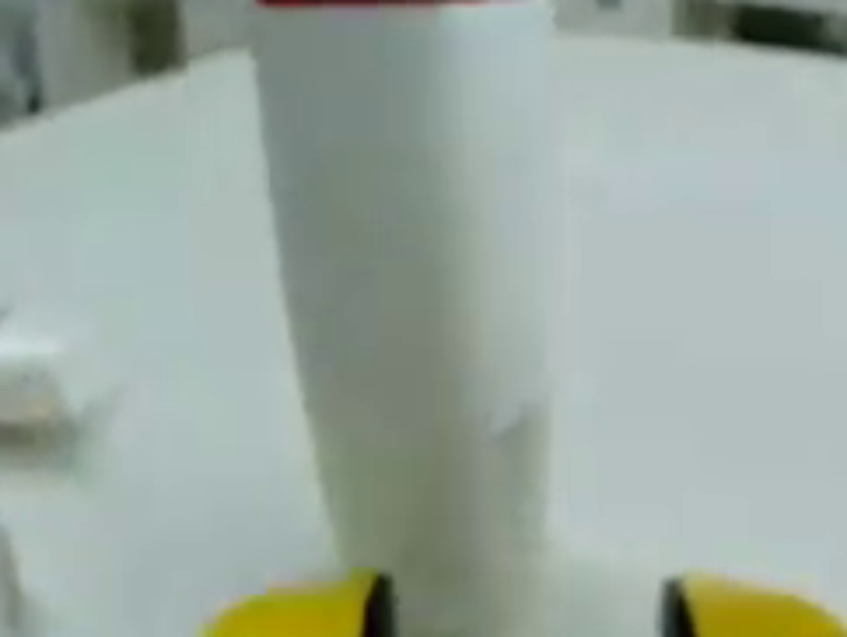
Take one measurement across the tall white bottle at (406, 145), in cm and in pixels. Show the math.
True span ≈ 4.2 cm
Edge pixels: (269, 147), (552, 143)
Span in the image = sqrt((552 - 269)^2 + (147 - 143)^2) = 283 px
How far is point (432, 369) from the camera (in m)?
0.110
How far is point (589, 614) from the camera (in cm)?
14.1
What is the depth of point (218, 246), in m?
0.313
